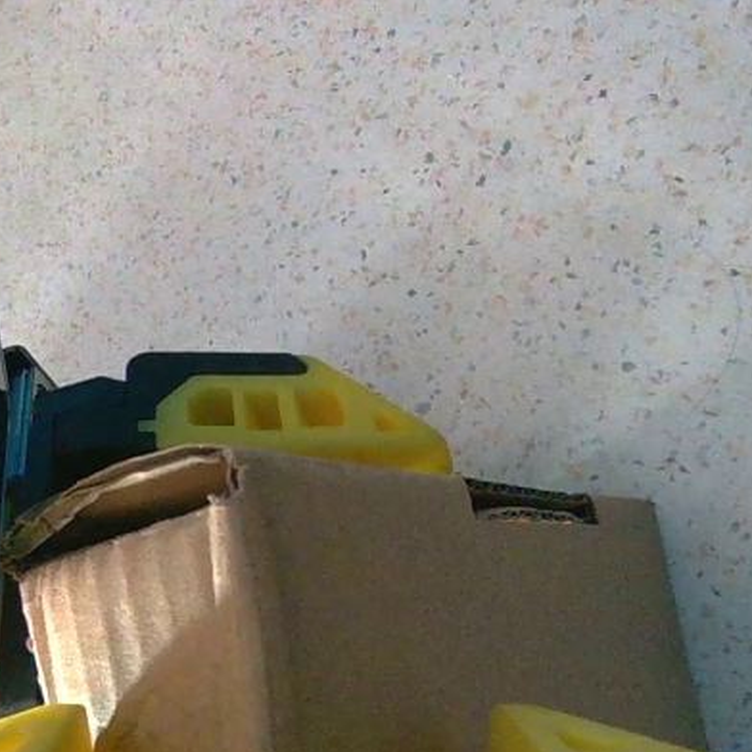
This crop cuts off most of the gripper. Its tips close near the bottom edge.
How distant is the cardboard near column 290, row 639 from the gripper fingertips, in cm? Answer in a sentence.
From the fingertips, the distance to the cardboard comes to 1.8 centimeters.
